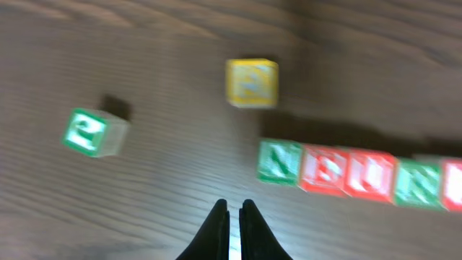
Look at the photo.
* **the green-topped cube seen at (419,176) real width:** 1.1 inches
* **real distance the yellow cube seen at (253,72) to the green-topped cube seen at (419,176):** 5.1 inches
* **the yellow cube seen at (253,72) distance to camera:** 6.4 inches
